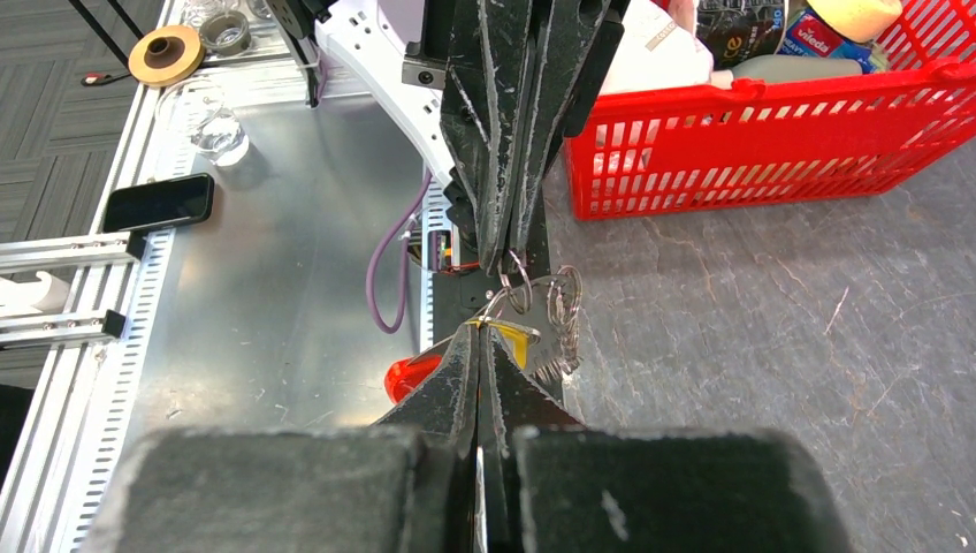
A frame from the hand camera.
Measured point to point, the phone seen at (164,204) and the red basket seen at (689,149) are 66.1 cm apart.
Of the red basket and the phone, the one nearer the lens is the red basket.
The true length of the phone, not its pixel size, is 15.4 cm.
